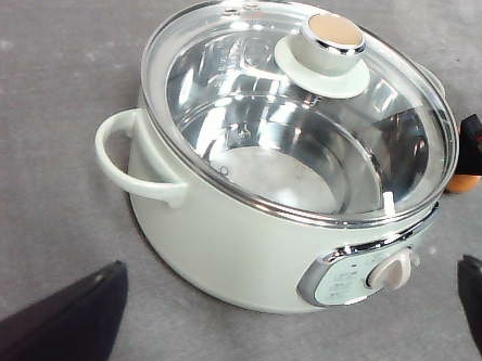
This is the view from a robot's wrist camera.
the pot, width
[millimetres]
Answer: 216 millimeters
Which one's further back, the pot or the potato?
Answer: the potato
Length of the straight line joining the pot at (264,240) and the potato at (464,183)? [millimetres]
Answer: 309 millimeters
